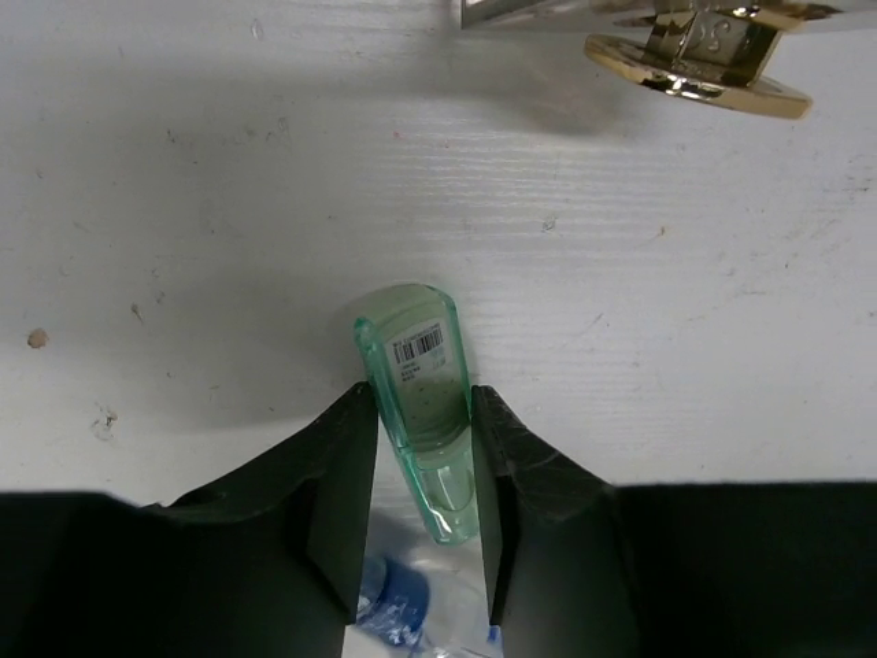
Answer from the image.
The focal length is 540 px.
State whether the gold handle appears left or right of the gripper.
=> right
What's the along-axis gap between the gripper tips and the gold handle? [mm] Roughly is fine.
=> 11
